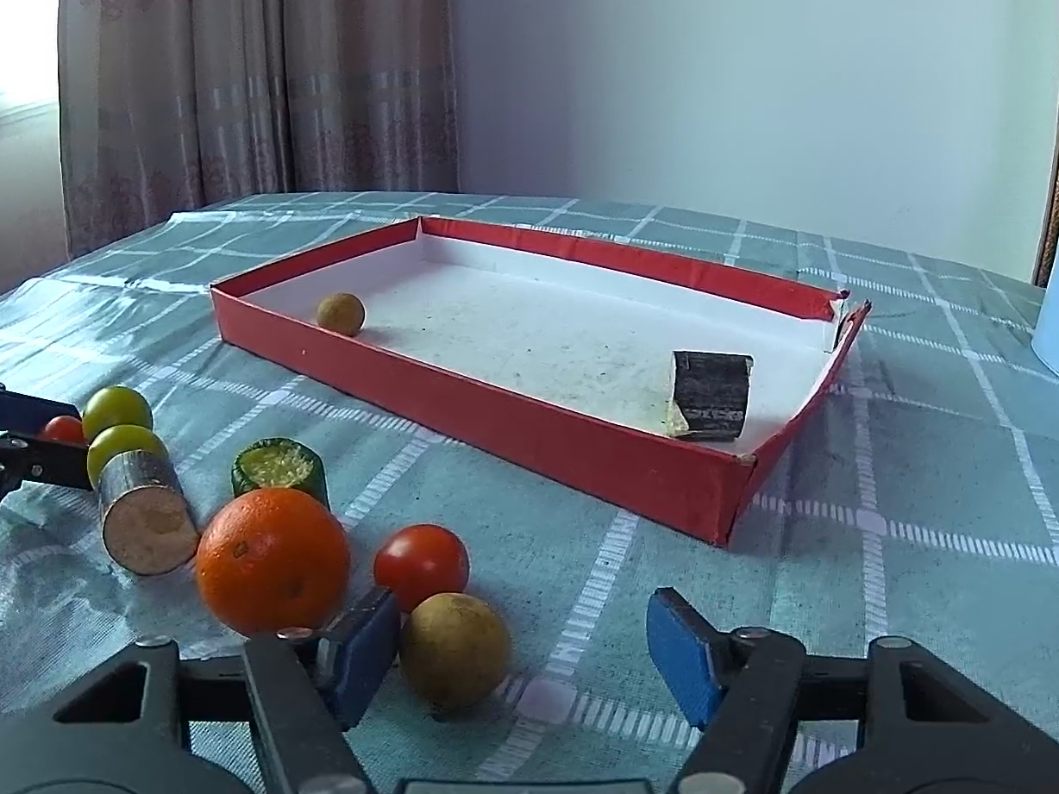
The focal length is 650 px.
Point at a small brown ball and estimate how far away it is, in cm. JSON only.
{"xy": [346, 314], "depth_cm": 34.0}
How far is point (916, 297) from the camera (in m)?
0.435
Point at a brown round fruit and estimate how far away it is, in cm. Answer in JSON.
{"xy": [455, 640], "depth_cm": 14.6}
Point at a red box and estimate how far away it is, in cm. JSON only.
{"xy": [455, 294], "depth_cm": 40.4}
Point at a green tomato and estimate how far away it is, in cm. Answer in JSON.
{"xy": [110, 407], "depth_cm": 24.0}
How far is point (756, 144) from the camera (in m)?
1.006
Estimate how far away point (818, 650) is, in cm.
16.7
